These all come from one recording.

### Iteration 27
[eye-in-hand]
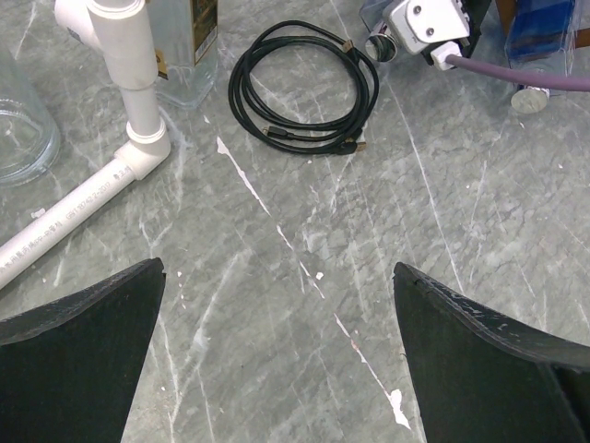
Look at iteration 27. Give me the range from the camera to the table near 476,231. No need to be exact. 423 millimetres

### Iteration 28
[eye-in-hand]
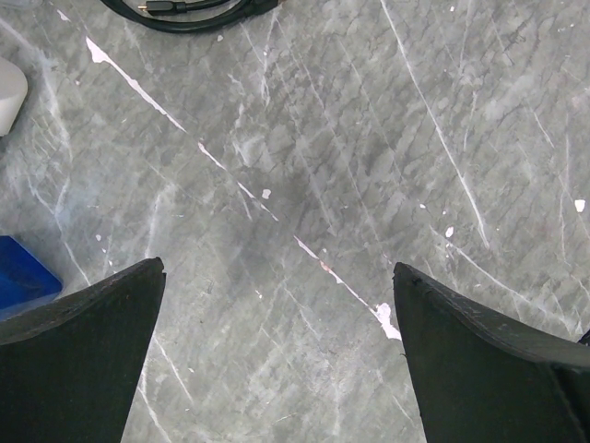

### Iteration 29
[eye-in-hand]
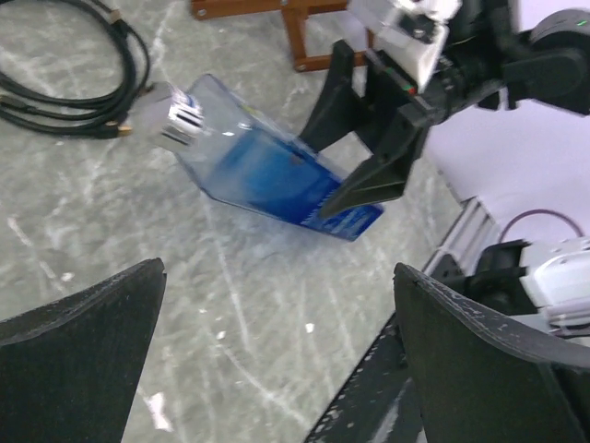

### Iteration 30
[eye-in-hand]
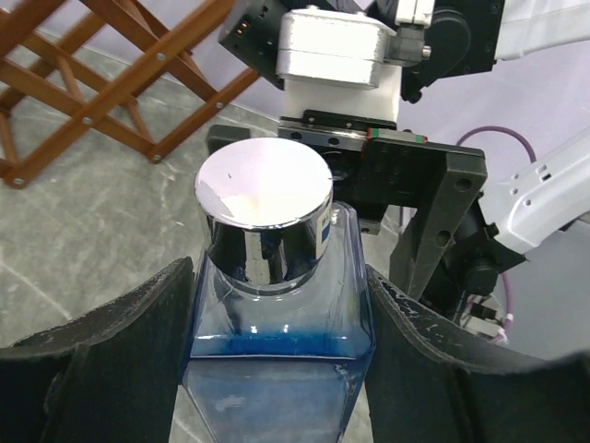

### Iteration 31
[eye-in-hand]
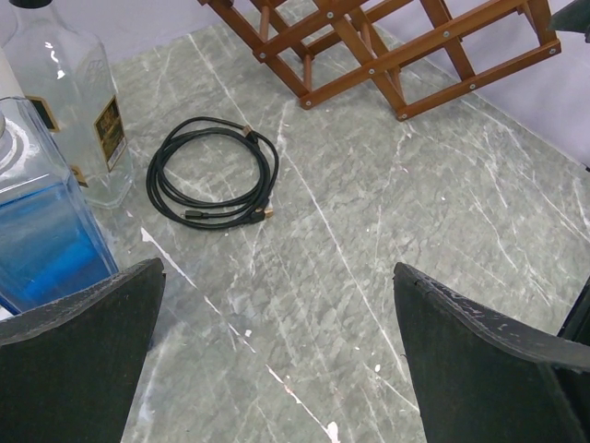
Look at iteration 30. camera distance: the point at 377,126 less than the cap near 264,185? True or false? false
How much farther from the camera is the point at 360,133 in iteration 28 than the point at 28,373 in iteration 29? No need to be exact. 229 millimetres
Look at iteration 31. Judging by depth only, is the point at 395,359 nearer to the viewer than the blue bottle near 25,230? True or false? false
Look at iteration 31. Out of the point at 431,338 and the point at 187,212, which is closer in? the point at 431,338
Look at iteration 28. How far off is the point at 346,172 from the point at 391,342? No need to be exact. 134 millimetres
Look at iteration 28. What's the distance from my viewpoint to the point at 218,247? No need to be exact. 297 millimetres
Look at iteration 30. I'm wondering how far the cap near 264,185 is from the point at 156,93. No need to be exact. 584 millimetres
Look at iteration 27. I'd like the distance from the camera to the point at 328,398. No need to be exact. 338 millimetres
